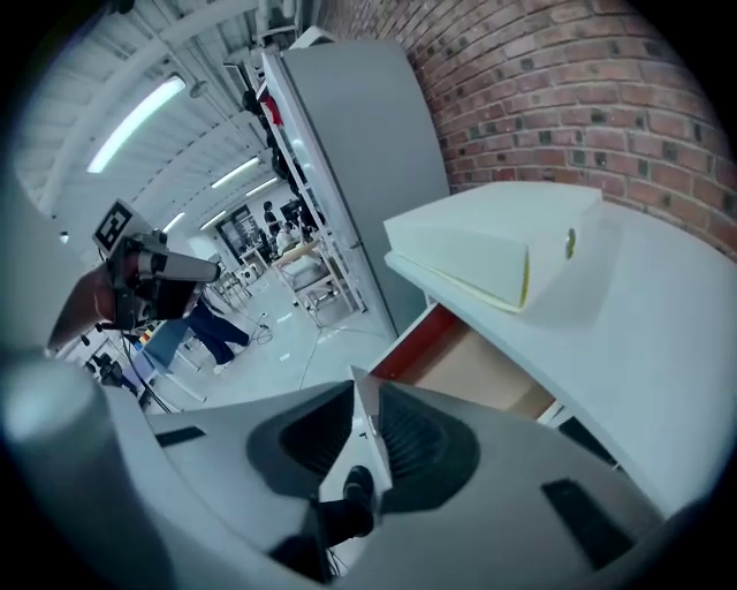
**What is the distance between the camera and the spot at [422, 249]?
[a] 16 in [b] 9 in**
b

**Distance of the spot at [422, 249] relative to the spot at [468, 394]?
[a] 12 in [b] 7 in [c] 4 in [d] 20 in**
a

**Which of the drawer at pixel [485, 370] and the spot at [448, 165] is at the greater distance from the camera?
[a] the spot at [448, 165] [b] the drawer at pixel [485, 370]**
a

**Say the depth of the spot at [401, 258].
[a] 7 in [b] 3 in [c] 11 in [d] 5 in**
c

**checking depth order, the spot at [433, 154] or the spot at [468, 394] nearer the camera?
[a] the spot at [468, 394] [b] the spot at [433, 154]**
a

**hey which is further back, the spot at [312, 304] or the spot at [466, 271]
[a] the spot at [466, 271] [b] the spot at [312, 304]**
b

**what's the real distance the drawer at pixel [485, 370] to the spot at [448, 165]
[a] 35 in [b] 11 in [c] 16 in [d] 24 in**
a

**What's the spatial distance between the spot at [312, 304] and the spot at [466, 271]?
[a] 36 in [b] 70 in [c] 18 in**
b

